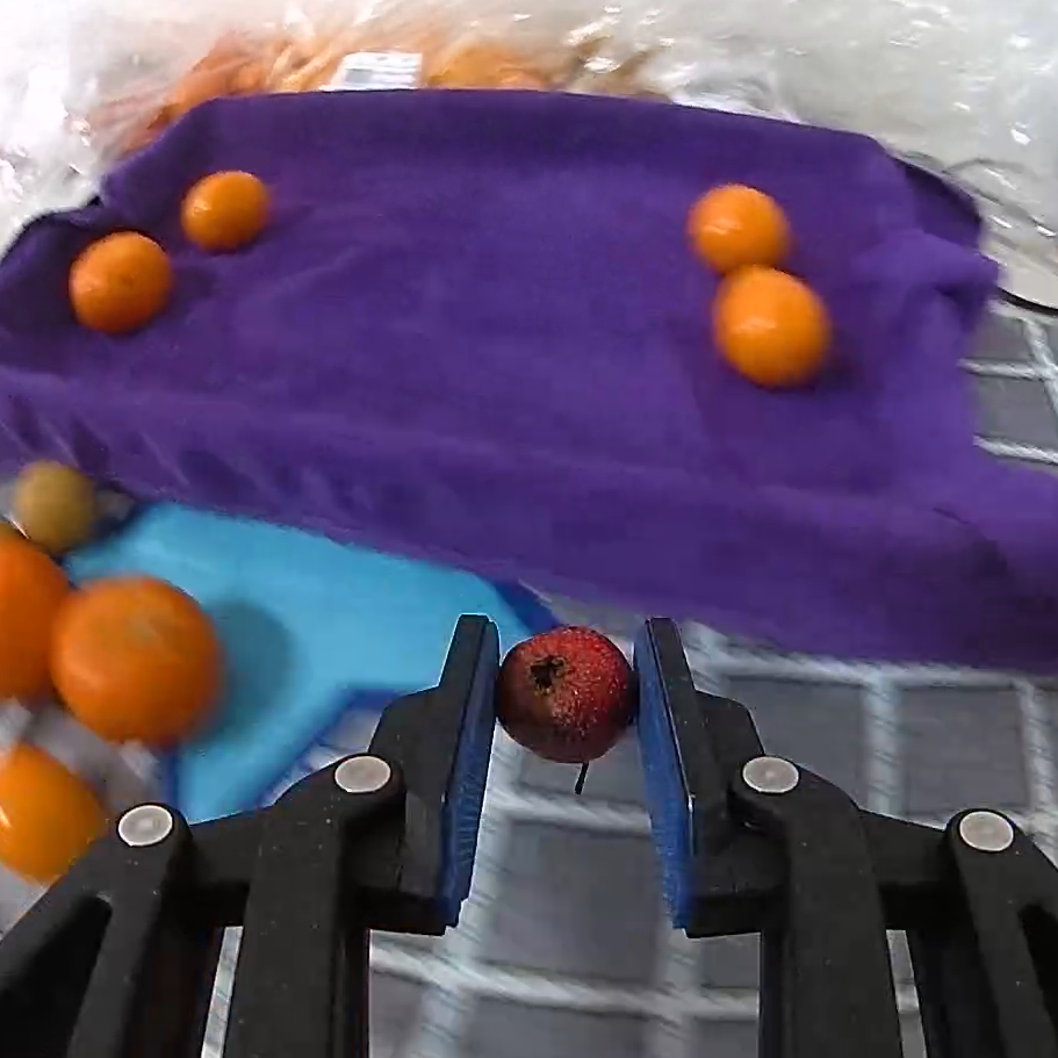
The estimated width of the egg-shaped orange fruit at [774, 330] is 3 centimetres.
The egg-shaped orange fruit at [774, 330] appears at a camera distance of 19 centimetres.
Measured from the camera, the purple towel is 21 centimetres away.
Measured from the camera, the dark red fruit at [567, 685] is 11 centimetres away.
